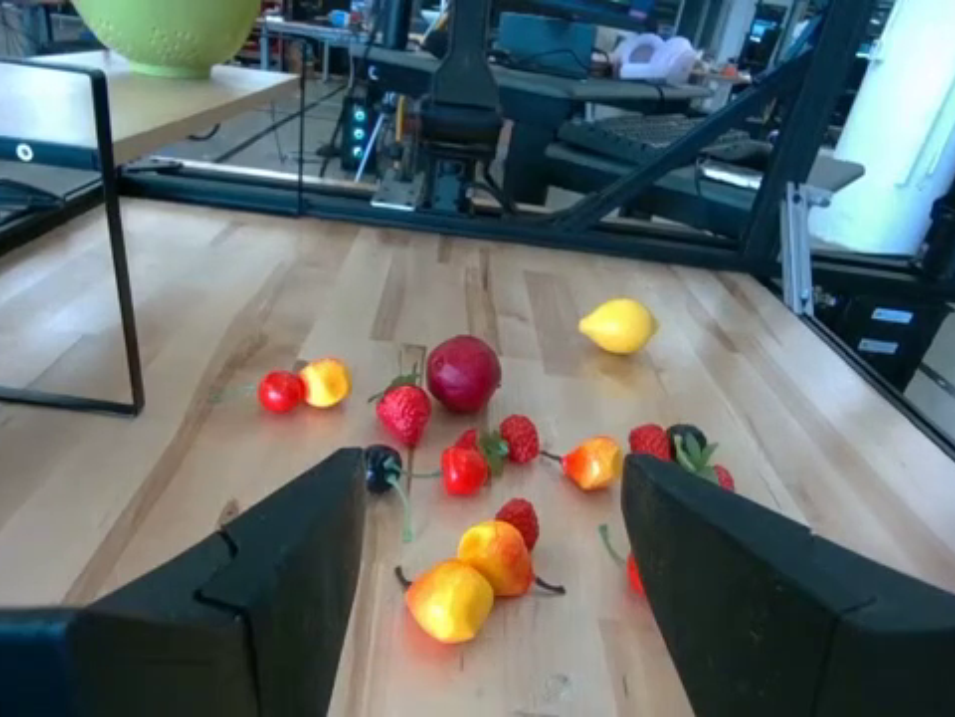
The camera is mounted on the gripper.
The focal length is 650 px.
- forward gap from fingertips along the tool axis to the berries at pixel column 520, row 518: 16.5 cm
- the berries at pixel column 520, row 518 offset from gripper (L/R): Right 2.8 cm
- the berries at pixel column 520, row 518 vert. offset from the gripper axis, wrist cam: Down 11.7 cm
